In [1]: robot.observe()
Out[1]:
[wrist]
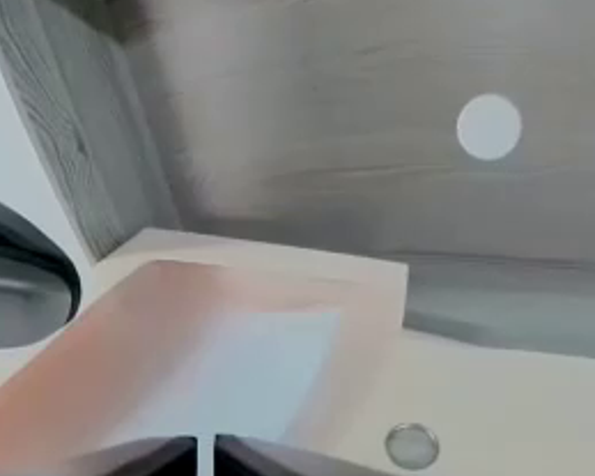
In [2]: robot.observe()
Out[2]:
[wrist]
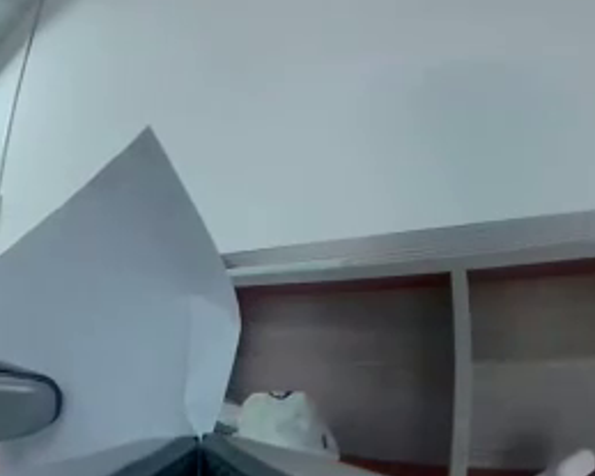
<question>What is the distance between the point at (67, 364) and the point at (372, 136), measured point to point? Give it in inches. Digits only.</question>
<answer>17.6</answer>
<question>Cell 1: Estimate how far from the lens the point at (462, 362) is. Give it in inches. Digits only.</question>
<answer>8.5</answer>
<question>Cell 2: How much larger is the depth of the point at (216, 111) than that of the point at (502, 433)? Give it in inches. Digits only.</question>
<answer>9.9</answer>
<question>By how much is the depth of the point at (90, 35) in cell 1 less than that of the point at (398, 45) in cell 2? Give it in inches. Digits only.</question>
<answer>8.9</answer>
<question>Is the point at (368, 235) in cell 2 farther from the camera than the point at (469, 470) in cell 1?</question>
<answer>Yes</answer>
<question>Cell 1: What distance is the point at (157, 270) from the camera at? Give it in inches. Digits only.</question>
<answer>9.9</answer>
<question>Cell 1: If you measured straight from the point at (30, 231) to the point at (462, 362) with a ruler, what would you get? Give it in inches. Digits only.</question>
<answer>9.7</answer>
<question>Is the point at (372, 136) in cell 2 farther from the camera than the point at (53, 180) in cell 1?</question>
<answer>Yes</answer>
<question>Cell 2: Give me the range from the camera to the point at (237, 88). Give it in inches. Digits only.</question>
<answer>23.0</answer>
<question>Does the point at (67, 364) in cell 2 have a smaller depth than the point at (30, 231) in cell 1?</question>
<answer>No</answer>
